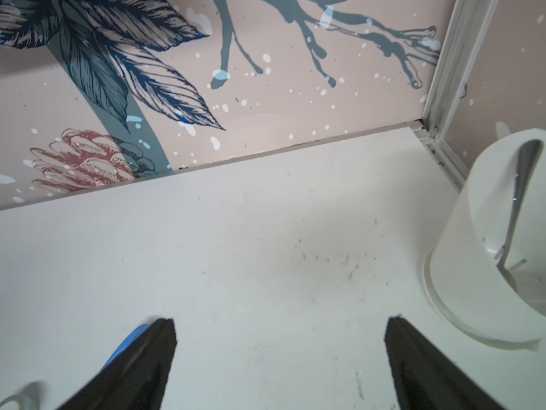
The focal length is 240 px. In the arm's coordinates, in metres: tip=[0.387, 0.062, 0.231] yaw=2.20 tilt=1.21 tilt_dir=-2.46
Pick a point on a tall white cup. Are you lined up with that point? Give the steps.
Tall white cup: at (530, 239)
Going straight down, the gripper lands at: (305, 394)
Offset right in the image ≈ 0.247 m
Offset up in the image ≈ 0.113 m
Image right, in the arm's axes = (cos(yaw), sin(yaw)) = (cos(2.20), sin(2.20)) = (-0.589, 0.808)
Image up, in the arm's axes = (-sin(yaw), cos(yaw)) = (-0.808, -0.589)
Move = offset right * image right + offset up * image up = 0.247 * (-0.589, 0.808) + 0.113 * (-0.808, -0.589) = (-0.237, 0.133) m
Goal = tip + move = (0.387, 0.062) + (-0.237, 0.133) = (0.150, 0.195) m
Length of the move = sqrt((-0.237)^2 + 0.133^2) = 0.272 m
Lined up (within 0.02 m)? 0.272 >= 0.02, so no
